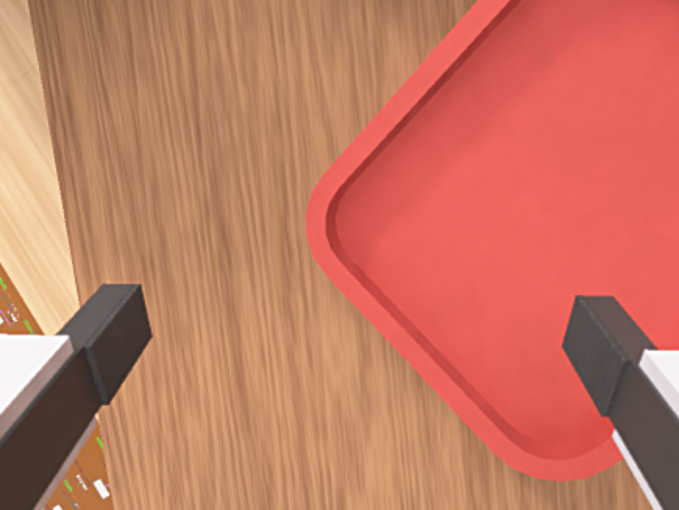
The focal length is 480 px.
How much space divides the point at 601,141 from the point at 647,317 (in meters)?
0.06

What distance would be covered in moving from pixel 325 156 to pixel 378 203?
27mm

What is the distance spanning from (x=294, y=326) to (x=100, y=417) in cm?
11.1

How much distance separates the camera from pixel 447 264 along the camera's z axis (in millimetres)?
164

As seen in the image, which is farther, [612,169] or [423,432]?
[423,432]

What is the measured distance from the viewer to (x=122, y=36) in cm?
19.6

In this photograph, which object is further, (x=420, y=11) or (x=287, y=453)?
(x=287, y=453)

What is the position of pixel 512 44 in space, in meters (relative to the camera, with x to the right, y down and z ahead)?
(0.055, -0.066, 0.148)

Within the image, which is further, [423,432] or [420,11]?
[423,432]

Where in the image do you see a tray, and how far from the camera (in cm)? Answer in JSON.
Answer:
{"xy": [561, 191], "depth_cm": 14.9}

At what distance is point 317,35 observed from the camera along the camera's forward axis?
170 millimetres

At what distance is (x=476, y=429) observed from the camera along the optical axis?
0.514ft

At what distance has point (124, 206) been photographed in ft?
0.68

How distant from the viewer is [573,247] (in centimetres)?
15.0

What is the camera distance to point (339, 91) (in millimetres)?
171

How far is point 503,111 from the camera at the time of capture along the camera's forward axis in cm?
15.1

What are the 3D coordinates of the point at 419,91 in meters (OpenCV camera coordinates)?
(0.025, -0.051, 0.148)

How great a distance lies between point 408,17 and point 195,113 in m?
0.09
